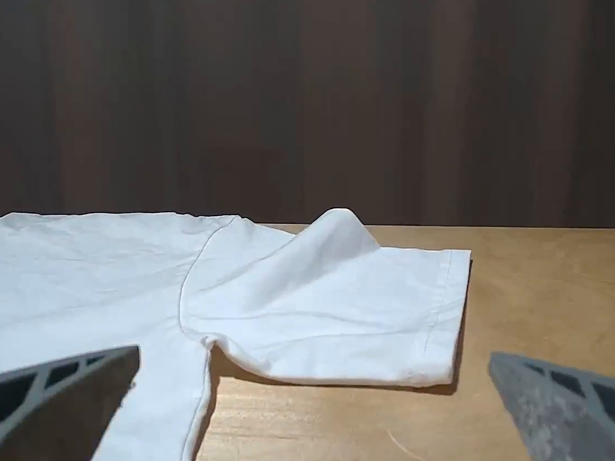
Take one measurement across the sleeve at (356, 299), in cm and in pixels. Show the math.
Physical span ≈ 17.5 cm
Opposite edges: (185, 279), (462, 313)
Span in the image = √((462 − 185)² + (313 − 279)²) = 279 px
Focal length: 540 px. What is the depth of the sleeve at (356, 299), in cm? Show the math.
Distance from the camera = focal length × physical span / span in the image = 540 × 17.5 / 279 = 33.9 cm
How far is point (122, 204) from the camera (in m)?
1.065
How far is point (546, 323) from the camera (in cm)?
30.7
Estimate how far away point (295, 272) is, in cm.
35.4
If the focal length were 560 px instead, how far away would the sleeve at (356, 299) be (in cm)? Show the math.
Distance from the camera = focal length × physical span / span in the image = 560 × 17.5 / 279 = 35.1 cm
